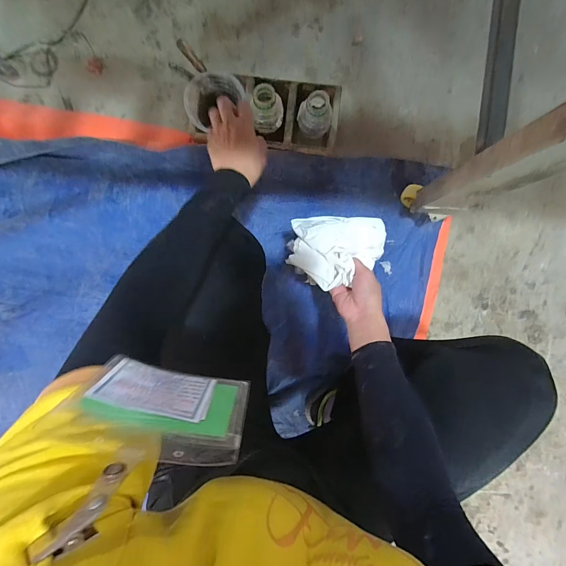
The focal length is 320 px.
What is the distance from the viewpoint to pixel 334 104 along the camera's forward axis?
64.1 centimetres

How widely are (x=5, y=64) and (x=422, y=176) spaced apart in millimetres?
1019

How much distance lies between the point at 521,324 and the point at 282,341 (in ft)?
1.872

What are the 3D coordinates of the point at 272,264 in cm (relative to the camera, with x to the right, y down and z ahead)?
(-2.6, -4.3, 75.2)

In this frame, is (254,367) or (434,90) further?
(434,90)

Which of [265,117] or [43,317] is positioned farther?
[43,317]

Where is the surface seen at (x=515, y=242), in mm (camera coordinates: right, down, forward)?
(555, -96, 761)

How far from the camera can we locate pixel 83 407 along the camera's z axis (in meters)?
0.181

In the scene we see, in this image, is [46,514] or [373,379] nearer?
[46,514]

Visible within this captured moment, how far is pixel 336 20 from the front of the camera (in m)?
0.755

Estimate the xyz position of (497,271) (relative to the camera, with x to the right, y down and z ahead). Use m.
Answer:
(0.510, -0.027, 0.756)

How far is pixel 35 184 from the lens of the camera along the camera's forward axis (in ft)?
2.494

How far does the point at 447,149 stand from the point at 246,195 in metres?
0.488

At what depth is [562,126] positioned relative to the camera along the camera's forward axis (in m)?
0.312

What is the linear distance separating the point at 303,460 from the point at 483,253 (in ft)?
2.115

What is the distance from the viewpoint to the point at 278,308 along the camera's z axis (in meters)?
0.761

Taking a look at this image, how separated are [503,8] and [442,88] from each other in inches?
9.96

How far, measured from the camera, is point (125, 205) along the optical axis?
0.733m

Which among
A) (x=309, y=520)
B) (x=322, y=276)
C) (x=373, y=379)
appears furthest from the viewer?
(x=322, y=276)

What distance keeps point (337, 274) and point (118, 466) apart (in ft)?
1.341

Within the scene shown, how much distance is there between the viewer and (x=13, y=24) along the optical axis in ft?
2.489

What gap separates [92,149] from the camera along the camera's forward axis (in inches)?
28.93

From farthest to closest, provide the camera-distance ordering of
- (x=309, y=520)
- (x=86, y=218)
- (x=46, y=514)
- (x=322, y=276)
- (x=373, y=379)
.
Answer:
1. (x=86, y=218)
2. (x=322, y=276)
3. (x=373, y=379)
4. (x=309, y=520)
5. (x=46, y=514)
